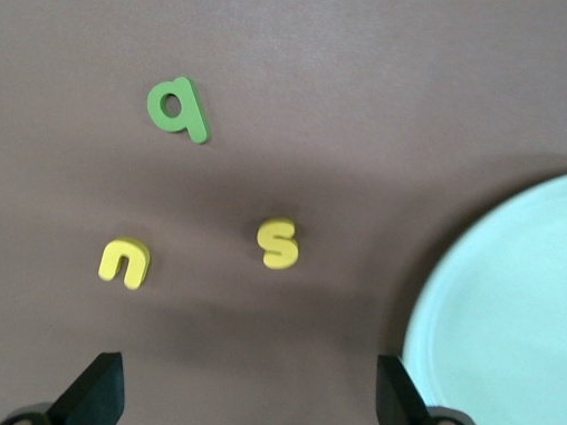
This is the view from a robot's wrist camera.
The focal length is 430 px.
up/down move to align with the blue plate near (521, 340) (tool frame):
down 0.021 metres
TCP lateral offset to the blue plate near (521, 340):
right 0.142 metres
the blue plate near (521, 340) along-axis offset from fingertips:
0.068 metres
